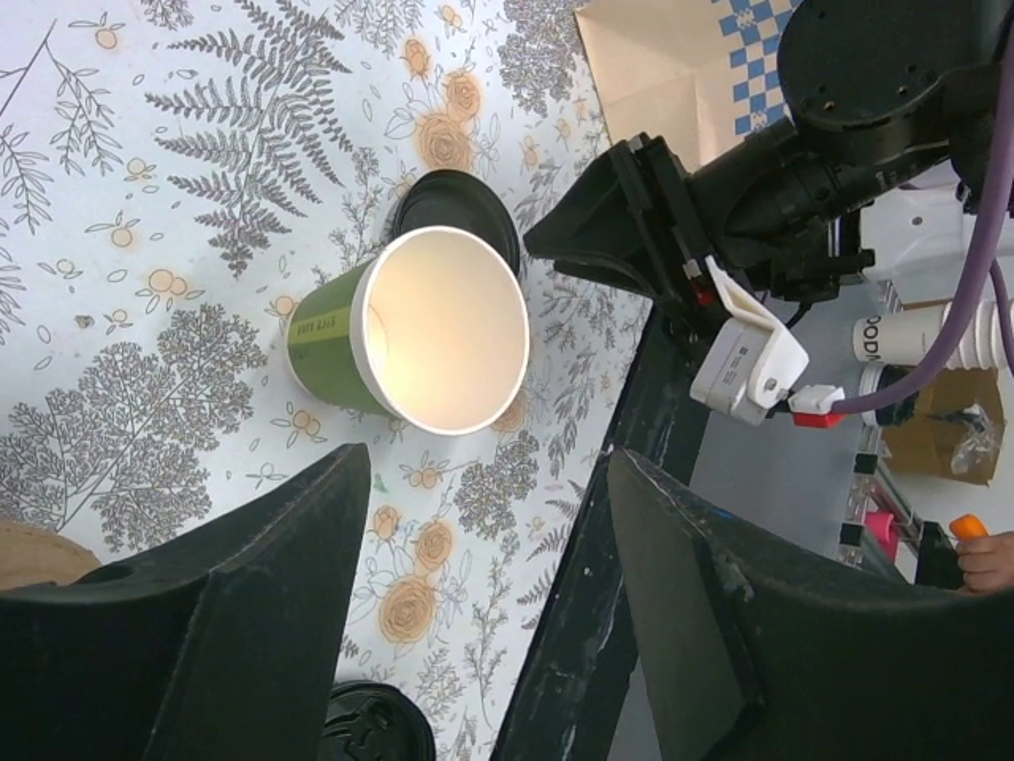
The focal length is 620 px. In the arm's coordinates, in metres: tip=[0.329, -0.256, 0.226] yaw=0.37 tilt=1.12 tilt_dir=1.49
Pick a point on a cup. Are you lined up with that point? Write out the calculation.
Cup: at (414, 336)
Spot straight below the gripper: (213, 444)
Error right in the picture ≈ 0.089 m
Error up in the picture ≈ 0.058 m
Picture right, in the arm's axes = (cos(yaw), sin(yaw)) = (cos(0.37), sin(0.37)) = (0.932, 0.362)
Picture up, in the arm's axes = (-sin(yaw), cos(yaw)) = (-0.362, 0.932)
Move = error right · picture right + error up · picture up = 0.089 · (0.932, 0.362) + 0.058 · (-0.362, 0.932) = (0.062, 0.086) m
Goal = tip + move = (0.329, -0.256) + (0.062, 0.086) = (0.391, -0.170) m
Length of the move = √(0.062² + 0.086²) = 0.106 m
Lined up (within 0.02 m)? 0.106 ≥ 0.02, so no
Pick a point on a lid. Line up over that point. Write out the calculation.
Lid: at (449, 197)
Spot straight below the gripper: (213, 444)
Error right in the picture ≈ 0.135 m
Error up in the picture ≈ 0.156 m
Picture right, in the arm's axes = (cos(yaw), sin(yaw)) = (cos(0.37), sin(0.37)) = (0.932, 0.362)
Picture up, in the arm's axes = (-sin(yaw), cos(yaw)) = (-0.362, 0.932)
Move = error right · picture right + error up · picture up = 0.135 · (0.932, 0.362) + 0.156 · (-0.362, 0.932) = (0.069, 0.194) m
Goal = tip + move = (0.329, -0.256) + (0.069, 0.194) = (0.398, -0.062) m
Length of the move = √(0.069² + 0.194²) = 0.206 m
Already lined up (within 0.02 m)? 0.206 ≥ 0.02, so no
